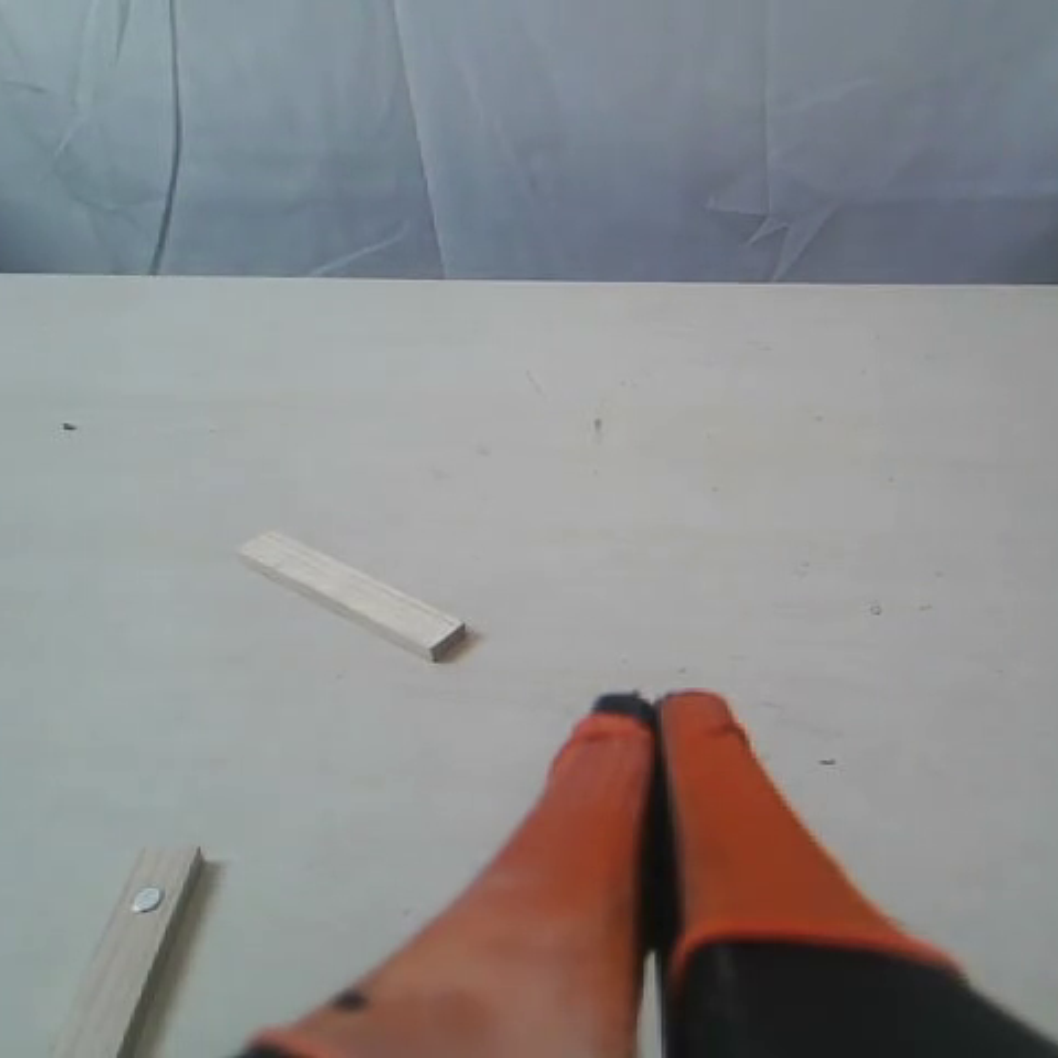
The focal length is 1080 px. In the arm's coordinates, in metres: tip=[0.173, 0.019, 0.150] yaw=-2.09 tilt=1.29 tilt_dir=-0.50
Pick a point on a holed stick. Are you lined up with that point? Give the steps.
Holed stick: at (128, 968)
Where the gripper would land if lowered straight down: below the image
Gap right in the image: about -0.152 m
Gap up in the image: about 0.082 m
Image right, in the arm's axes = (cos(yaw), sin(yaw)) = (cos(-2.09), sin(-2.09)) = (-0.496, -0.868)
Image up, in the arm's axes = (-sin(yaw), cos(yaw)) = (0.868, -0.496)
Move = gap right * image right + gap up * image up = -0.152 * (-0.496, -0.868) + 0.082 * (0.868, -0.496) = (0.147, 0.091) m
Goal = tip + move = (0.173, 0.019) + (0.147, 0.091) = (0.320, 0.110) m
Length of the move = sqrt(0.147^2 + 0.091^2) = 0.173 m
Lined up (within 0.02 m)? 0.173 >= 0.02, so no
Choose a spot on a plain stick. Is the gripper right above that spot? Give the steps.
Plain stick: at (349, 596)
Where the gripper would land if lowered straight down: below the image
Gap right in the image: about -0.127 m
Gap up in the image: about 0.228 m
Image right, in the arm's axes = (cos(yaw), sin(yaw)) = (cos(-2.09), sin(-2.09)) = (-0.496, -0.868)
Image up, in the arm's axes = (-sin(yaw), cos(yaw)) = (0.868, -0.496)
Move = gap right * image right + gap up * image up = -0.127 * (-0.496, -0.868) + 0.228 * (0.868, -0.496) = (0.261, -0.003) m
Goal = tip + move = (0.173, 0.019) + (0.261, -0.003) = (0.434, 0.016) m
Length of the move = sqrt(0.261^2 + (-0.003)^2) = 0.261 m
Lined up (within 0.02 m)? 0.261 >= 0.02, so no
